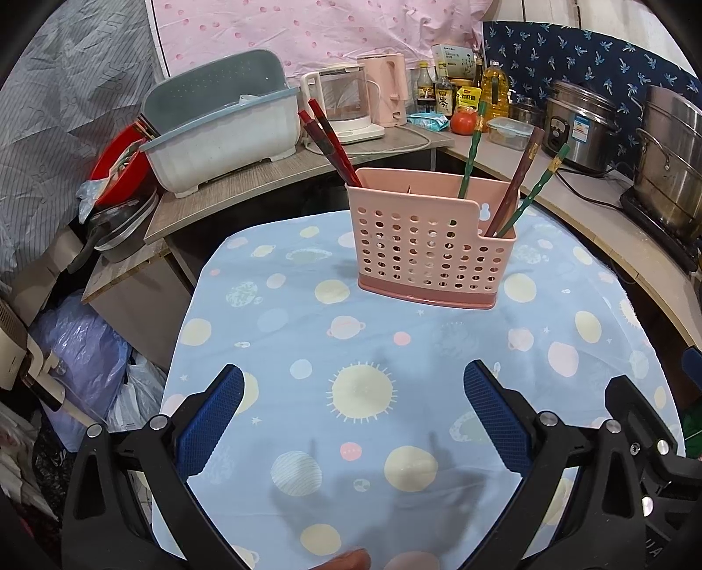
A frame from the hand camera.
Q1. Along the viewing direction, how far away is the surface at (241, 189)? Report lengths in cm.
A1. 51.8 centimeters from the camera.

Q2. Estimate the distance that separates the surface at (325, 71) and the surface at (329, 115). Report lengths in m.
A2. That's roughly 0.137 meters.

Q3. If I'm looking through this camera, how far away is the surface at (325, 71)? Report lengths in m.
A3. 0.526 meters, roughly.

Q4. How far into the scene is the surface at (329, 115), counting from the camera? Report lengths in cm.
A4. Close to 64.3 centimeters.

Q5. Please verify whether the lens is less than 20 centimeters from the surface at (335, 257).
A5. No

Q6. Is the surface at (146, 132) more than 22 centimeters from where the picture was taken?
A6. Yes

